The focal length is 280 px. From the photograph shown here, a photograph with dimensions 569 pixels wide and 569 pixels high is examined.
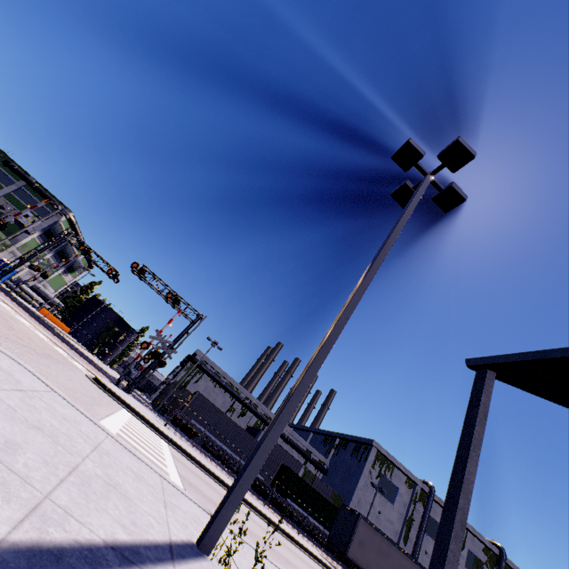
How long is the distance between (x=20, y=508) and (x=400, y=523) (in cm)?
5751

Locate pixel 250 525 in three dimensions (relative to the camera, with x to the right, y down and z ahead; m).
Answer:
(-1.26, 8.88, 10.47)

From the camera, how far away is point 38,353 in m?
10.1

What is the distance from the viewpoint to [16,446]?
2.38 metres

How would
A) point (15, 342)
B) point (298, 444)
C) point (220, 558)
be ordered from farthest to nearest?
1. point (298, 444)
2. point (15, 342)
3. point (220, 558)

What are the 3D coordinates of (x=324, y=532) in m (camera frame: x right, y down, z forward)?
(4.30, 26.98, 30.89)

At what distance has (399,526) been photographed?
43.0 m

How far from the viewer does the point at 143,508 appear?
327 cm

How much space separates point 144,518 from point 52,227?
61190 millimetres

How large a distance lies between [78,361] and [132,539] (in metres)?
22.9

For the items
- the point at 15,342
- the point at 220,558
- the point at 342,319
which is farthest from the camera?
the point at 15,342

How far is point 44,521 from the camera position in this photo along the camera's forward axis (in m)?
1.81

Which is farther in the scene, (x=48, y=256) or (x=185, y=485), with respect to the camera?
(x=48, y=256)

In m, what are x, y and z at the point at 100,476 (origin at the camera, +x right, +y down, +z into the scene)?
(-2.04, 2.12, 3.14)

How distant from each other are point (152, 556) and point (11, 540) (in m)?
1.39

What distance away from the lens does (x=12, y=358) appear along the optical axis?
16.4 feet

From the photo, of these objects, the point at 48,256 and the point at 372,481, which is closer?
the point at 372,481

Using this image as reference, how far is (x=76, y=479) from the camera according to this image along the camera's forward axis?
265cm

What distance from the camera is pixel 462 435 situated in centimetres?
552

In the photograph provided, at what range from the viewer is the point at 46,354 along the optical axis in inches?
451

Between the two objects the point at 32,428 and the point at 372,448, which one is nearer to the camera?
the point at 32,428

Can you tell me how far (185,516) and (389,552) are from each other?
25874mm

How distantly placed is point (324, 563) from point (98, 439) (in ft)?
64.6
